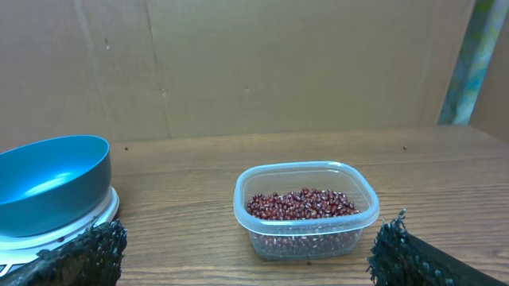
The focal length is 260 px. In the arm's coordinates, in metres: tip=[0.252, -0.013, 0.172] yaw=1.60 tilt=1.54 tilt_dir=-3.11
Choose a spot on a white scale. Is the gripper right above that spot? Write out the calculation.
White scale: at (20, 249)
Spot straight below the gripper: below the image
Gap right in the image ≈ -0.279 m
Gap up in the image ≈ 0.142 m
Image right, in the arm's axes = (cos(yaw), sin(yaw)) = (cos(1.60), sin(1.60)) = (-0.029, 1.000)
Image up, in the arm's axes = (-sin(yaw), cos(yaw)) = (-1.000, -0.029)
Move = gap right · image right + gap up · image up = -0.279 · (-0.029, 1.000) + 0.142 · (-1.000, -0.029) = (-0.134, -0.283) m
New position = tip + move = (0.252, -0.013) + (-0.134, -0.283) = (0.118, -0.296) m
Distance to move = √((-0.134)² + (-0.283)²) = 0.313 m
Lined up (within 0.02 m)? 0.313 ≥ 0.02, so no
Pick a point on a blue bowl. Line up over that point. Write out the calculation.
Blue bowl: at (56, 170)
Spot straight below the gripper: below the image
Gap right in the image ≈ -0.314 m
Gap up in the image ≈ 0.268 m
Image right, in the arm's axes = (cos(yaw), sin(yaw)) = (cos(1.60), sin(1.60)) = (-0.029, 1.000)
Image up, in the arm's axes = (-sin(yaw), cos(yaw)) = (-1.000, -0.029)
Move = gap right · image right + gap up · image up = -0.314 · (-0.029, 1.000) + 0.268 · (-1.000, -0.029) = (-0.259, -0.322) m
New position = tip + move = (0.252, -0.013) + (-0.259, -0.322) = (-0.007, -0.335) m
Distance to move = √((-0.259)² + (-0.322)²) = 0.413 m
Lined up to begin with (within 0.02 m)? 0.413 ≥ 0.02, so no
